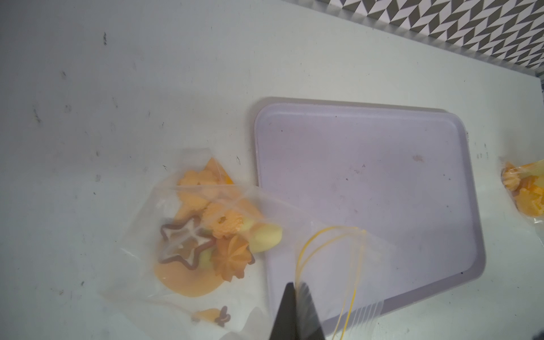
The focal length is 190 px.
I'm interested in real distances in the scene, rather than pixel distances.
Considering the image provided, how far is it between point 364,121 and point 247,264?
10.27 inches

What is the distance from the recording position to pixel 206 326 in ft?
0.660

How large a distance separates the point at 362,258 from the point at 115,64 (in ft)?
1.229

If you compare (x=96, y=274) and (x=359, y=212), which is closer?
(x=96, y=274)

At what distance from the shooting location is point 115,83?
20.4 centimetres

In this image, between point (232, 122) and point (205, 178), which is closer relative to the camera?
point (205, 178)

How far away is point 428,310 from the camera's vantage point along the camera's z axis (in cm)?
30.0

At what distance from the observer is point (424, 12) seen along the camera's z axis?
1.088ft

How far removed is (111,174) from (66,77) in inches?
4.01

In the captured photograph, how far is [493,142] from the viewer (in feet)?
1.350

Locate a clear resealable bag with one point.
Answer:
(206,235)

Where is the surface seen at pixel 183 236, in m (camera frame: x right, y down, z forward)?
(-0.105, 0.054, 0.195)

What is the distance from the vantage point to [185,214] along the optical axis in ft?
0.653

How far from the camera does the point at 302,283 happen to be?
96 mm

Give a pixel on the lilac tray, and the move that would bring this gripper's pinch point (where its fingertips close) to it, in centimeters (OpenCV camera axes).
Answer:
[382, 176], offset (15.3, -5.5, 20.6)

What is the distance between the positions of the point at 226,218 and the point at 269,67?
199mm

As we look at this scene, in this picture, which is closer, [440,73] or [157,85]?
[157,85]

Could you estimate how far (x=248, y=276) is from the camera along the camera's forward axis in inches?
8.51

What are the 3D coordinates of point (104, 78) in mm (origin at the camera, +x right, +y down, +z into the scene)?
(-193, -101, 202)
